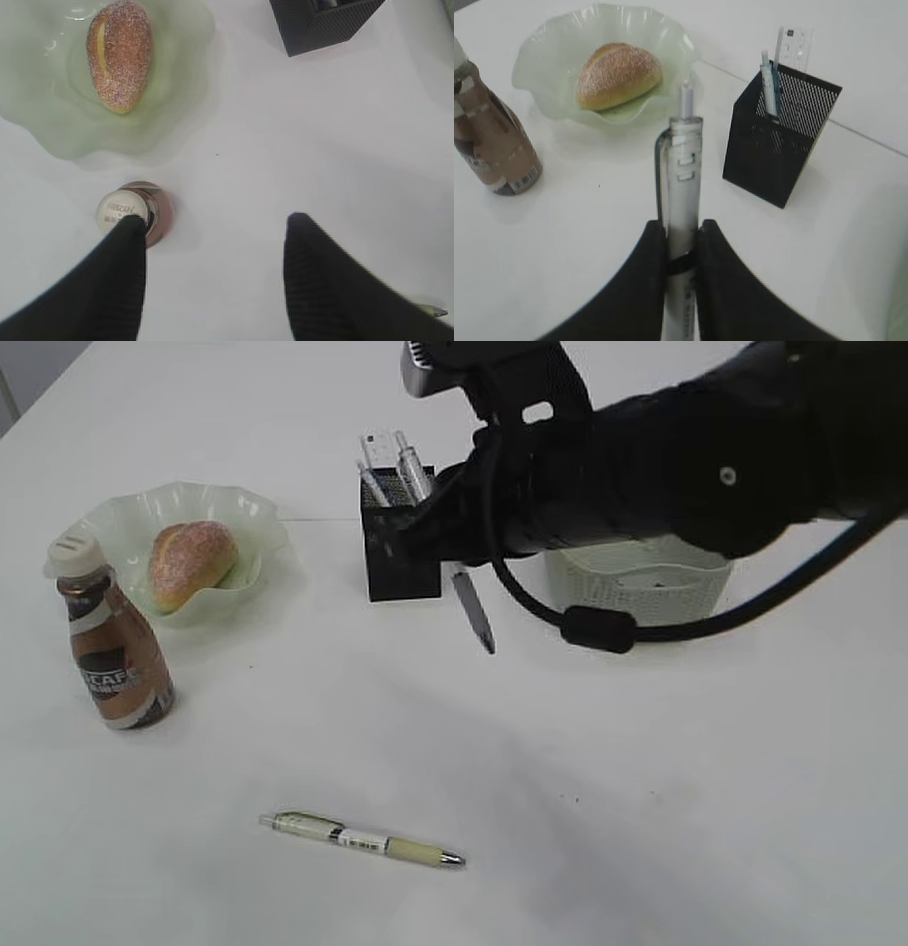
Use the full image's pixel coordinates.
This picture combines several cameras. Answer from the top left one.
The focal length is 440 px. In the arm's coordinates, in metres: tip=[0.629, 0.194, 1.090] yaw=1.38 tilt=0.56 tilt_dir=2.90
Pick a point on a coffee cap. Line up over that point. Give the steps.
Coffee cap: pixel (122, 206)
Going straight down, the gripper lands at: (198, 225)
Error right in the image ≈ -0.052 m
Error up in the image ≈ 0.014 m
Image right, in the arm's axes = (cos(yaw), sin(yaw)) = (cos(1.38), sin(1.38)) = (0.190, 0.982)
Image up, in the arm's axes = (-sin(yaw), cos(yaw)) = (-0.982, 0.190)
Move = error right × image right + error up × image up = -0.052 × (0.190, 0.982) + 0.014 × (-0.982, 0.190) = (-0.024, -0.048) m
Target = tip + move = (0.629, 0.194) + (-0.024, -0.048) = (0.605, 0.146) m
Distance to move = √((-0.024)² + (-0.048)²) = 0.054 m
Lined up before the move (within 0.02 m)? 0.054 ≥ 0.02, so no
